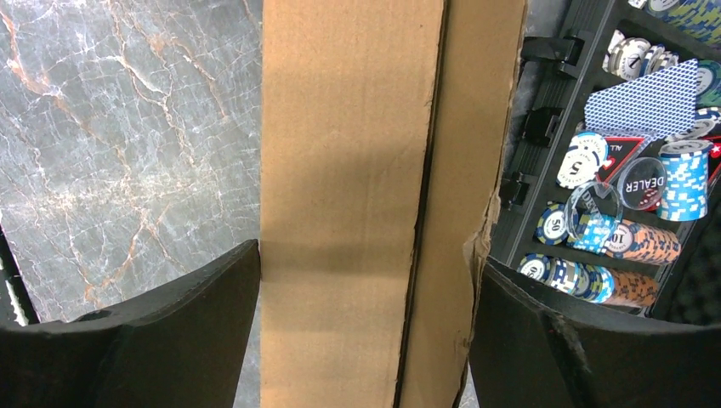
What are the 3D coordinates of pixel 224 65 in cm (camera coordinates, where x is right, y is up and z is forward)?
(-10.3, 10.8, 28.1)

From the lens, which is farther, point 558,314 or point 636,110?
point 636,110

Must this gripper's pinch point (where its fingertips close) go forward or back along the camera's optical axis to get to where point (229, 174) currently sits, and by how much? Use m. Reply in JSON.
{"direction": "forward", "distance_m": 0.155}

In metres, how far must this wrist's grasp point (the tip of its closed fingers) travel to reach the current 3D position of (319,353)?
0.049

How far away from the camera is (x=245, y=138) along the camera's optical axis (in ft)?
0.985

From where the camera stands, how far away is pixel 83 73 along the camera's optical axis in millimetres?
260

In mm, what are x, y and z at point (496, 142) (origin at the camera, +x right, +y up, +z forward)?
(35, 16, 94)

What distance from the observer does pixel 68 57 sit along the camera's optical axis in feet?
0.837

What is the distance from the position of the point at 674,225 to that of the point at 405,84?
40.0 centimetres

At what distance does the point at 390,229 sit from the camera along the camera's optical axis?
0.461 feet

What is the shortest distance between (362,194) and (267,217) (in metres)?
0.037

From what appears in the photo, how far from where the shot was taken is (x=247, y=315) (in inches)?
5.01

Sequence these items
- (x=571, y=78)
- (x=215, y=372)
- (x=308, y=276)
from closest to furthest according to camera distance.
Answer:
(x=215, y=372)
(x=308, y=276)
(x=571, y=78)

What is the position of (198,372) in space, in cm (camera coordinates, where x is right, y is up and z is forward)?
(-3.9, -4.1, 9.0)

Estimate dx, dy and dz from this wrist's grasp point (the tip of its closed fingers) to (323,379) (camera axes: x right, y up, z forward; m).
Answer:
(-0.014, -0.059, 0.011)

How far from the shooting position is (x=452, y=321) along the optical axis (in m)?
0.115

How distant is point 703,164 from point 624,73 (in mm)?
111

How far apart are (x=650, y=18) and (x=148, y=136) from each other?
41.7 centimetres

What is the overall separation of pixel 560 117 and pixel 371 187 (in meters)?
0.243

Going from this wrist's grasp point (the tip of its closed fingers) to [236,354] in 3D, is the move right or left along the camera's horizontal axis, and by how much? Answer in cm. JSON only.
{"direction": "left", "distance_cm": 3.7}

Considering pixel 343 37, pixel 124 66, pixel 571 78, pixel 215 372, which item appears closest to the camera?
pixel 215 372

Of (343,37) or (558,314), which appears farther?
(343,37)

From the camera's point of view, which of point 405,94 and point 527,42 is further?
point 527,42

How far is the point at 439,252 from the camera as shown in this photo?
126mm

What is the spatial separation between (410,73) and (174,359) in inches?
4.23

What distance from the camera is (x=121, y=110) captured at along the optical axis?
27.2 centimetres

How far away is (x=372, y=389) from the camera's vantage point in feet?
0.529
